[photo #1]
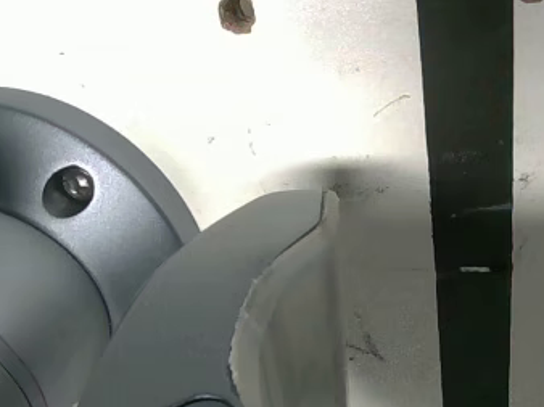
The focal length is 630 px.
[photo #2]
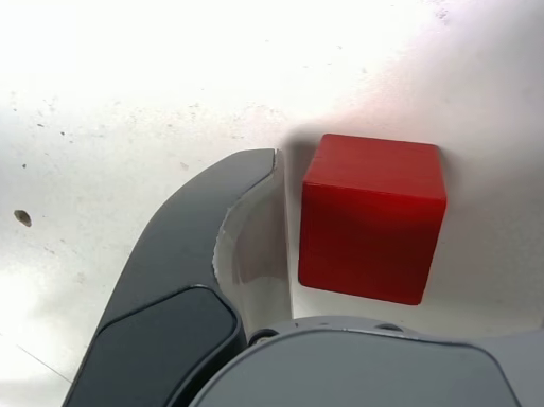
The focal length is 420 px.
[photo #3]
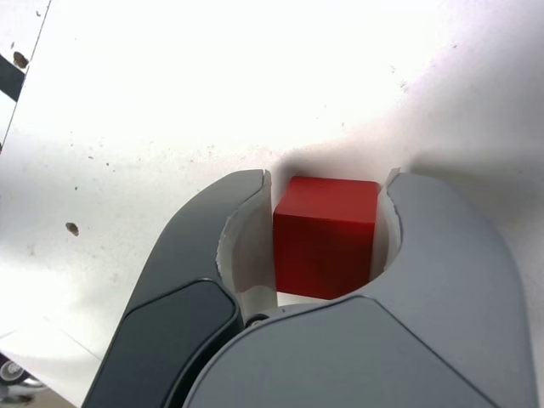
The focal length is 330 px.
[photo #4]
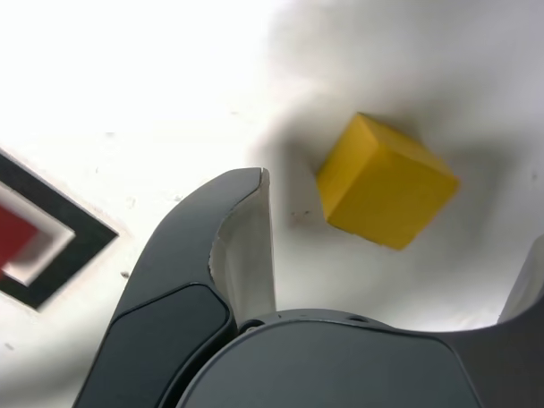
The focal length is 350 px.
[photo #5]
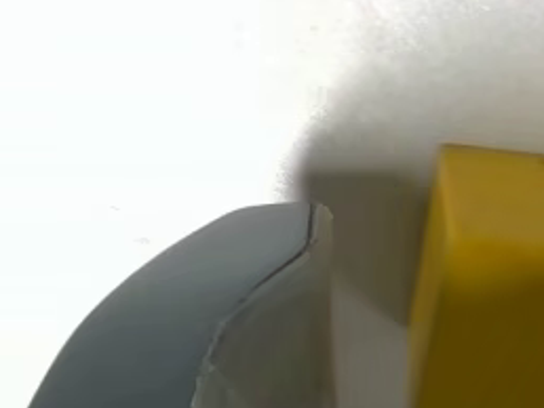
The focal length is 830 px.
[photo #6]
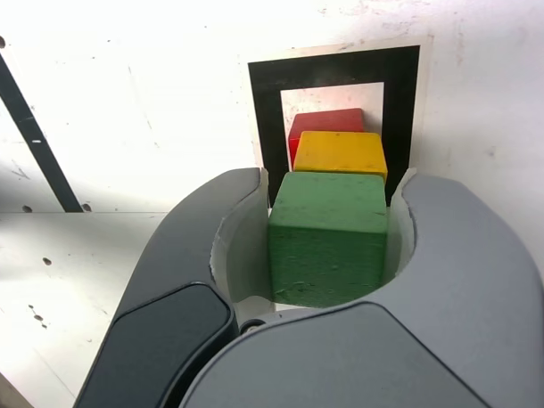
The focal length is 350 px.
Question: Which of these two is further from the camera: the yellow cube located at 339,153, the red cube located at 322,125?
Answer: the red cube

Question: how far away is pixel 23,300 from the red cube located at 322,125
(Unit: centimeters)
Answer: about 41.2 cm

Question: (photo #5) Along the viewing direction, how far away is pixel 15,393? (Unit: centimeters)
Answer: about 18.1 cm

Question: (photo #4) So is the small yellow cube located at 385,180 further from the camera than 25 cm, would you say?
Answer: no

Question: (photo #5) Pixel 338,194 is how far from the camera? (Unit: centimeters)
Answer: about 15.3 cm

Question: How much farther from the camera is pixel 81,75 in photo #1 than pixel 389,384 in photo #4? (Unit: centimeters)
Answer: 11.5 cm

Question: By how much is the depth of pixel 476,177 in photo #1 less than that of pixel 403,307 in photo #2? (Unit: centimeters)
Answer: 3.3 cm

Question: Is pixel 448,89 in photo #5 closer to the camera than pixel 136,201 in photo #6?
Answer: yes

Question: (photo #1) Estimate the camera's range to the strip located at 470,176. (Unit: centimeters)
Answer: about 15.0 cm

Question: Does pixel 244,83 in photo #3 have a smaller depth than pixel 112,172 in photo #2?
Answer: yes

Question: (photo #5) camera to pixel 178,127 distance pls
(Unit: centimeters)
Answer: about 15.3 cm

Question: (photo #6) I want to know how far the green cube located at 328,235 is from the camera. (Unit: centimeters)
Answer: about 11.3 cm

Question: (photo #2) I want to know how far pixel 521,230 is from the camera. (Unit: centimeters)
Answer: about 15.1 cm

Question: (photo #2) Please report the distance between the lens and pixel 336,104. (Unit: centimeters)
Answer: about 14.5 cm

